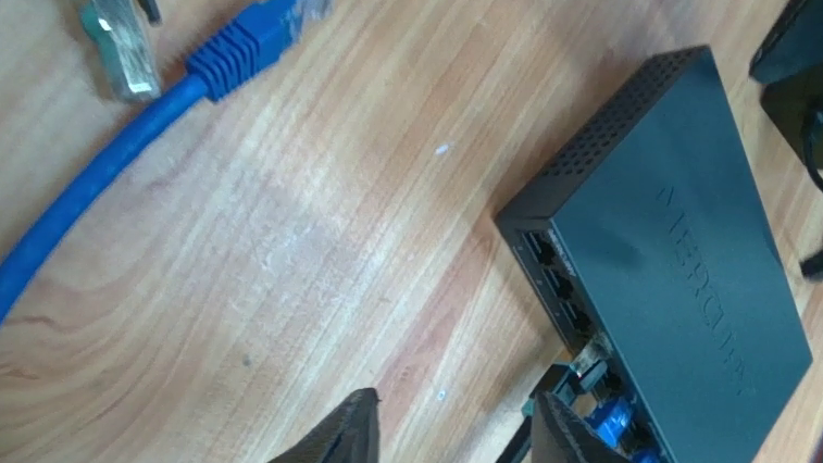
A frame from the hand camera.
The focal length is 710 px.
- To bring the black-and-gold plug @ (115, 41) and the gripper together by moving only the gripper, which way should it go in the camera view: right or left?
- left
- After a left-right mirror of this image, would the loose blue plug @ (242, 41) sit in the left or right half?
- right
- From the camera's view, which of right or left makes the statement 'the black-and-gold plug @ (115, 41) lies to the ___ of the loose blue plug @ (242, 41)' true?
- left
